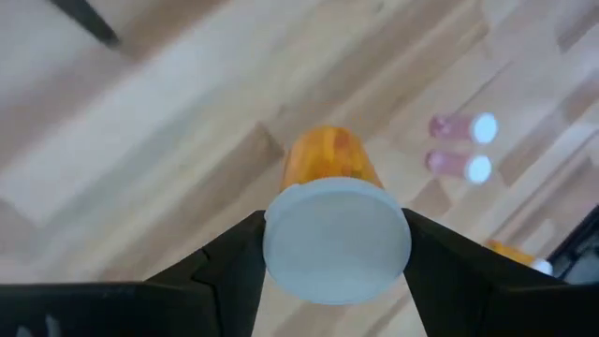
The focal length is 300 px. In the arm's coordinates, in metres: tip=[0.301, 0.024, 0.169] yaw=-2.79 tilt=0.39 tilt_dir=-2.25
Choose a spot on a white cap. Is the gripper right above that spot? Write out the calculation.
White cap: at (337, 238)
Going straight down, the gripper lands at: (330, 224)
Gap right in the image ≈ -0.007 m (measured parallel to the ground, though from here the point appears right of the landing spot)
Gap up in the image ≈ 0.002 m
Image right, in the arm's axes = (cos(yaw), sin(yaw)) = (cos(-2.79), sin(-2.79)) = (-0.939, -0.344)
Image up, in the arm's axes = (-sin(yaw), cos(yaw)) = (0.344, -0.939)
Move = gap right × image right + gap up × image up = -0.007 × (-0.939, -0.344) + 0.002 × (0.344, -0.939) = (0.007, 0.001) m
New position = tip + move = (0.301, 0.024) + (0.007, 0.001) = (0.308, 0.025) m
Length of the move = √(0.007² + 0.001²) = 0.007 m
Lined up (within 0.02 m)? 0.007 < 0.02, so yes
